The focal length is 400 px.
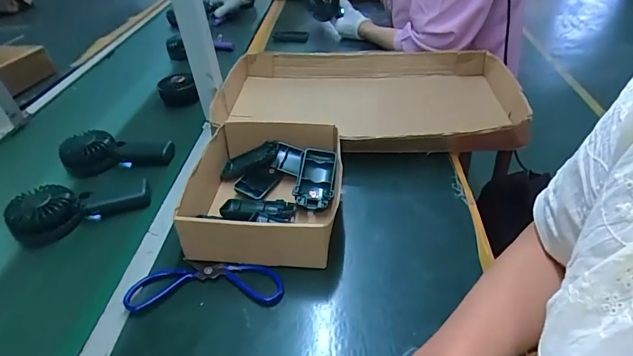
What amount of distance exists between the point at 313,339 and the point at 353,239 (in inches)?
5.49

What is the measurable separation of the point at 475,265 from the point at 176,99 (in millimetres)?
635

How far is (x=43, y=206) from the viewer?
0.532 m

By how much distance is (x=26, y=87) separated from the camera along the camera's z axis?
3.476 ft

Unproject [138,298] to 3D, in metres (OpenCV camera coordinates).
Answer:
(-0.195, 0.132, 0.437)

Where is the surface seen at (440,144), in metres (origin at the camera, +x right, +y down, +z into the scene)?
(0.187, -0.051, 0.603)

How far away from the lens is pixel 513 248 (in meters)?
0.410

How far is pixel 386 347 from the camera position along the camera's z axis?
39.1 centimetres

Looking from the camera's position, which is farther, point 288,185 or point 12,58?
point 12,58

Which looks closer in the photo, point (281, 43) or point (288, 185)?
point (288, 185)

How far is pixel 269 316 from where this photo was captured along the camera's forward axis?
1.403 feet

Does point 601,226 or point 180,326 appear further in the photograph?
point 180,326

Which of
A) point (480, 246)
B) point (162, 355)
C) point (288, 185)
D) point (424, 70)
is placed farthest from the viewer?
point (424, 70)

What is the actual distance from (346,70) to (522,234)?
54.3 cm

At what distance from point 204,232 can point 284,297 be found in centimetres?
11.4

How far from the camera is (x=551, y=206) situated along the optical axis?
1.166ft

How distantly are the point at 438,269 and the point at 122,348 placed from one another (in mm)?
345

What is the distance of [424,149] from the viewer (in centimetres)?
61.9

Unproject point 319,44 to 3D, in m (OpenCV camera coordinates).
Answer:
(0.009, -0.357, 1.067)

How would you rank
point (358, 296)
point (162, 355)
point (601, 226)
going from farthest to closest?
point (358, 296)
point (162, 355)
point (601, 226)

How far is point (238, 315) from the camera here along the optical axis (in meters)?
0.425

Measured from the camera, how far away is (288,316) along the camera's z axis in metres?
0.425

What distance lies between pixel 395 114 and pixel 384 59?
11.7 centimetres
